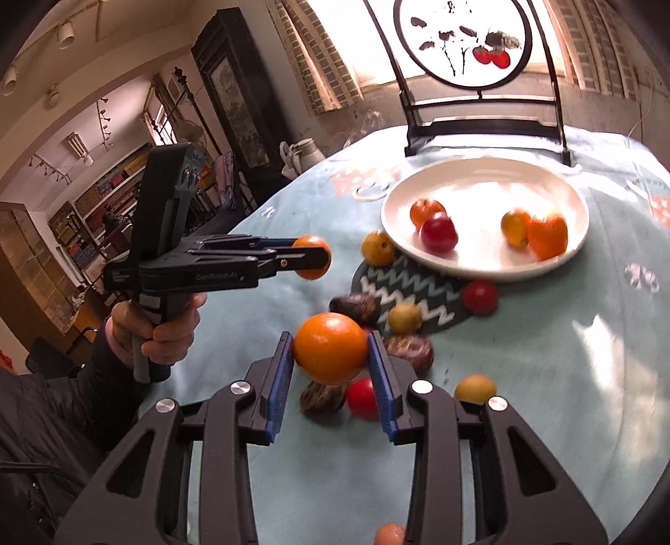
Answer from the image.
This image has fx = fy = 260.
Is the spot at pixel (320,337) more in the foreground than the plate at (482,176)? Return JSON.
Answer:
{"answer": true}
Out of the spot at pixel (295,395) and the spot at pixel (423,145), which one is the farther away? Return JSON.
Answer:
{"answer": "spot at pixel (423,145)"}
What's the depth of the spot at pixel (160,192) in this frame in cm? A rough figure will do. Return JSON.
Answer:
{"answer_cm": 14}
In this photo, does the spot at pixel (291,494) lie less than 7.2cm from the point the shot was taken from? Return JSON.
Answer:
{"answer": false}
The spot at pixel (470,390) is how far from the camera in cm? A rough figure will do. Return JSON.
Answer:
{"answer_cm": 13}
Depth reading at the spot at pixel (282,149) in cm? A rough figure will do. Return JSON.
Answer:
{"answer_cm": 127}
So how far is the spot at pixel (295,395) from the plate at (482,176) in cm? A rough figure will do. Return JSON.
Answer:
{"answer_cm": 37}
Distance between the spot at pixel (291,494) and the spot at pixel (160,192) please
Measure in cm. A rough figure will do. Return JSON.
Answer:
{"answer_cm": 23}
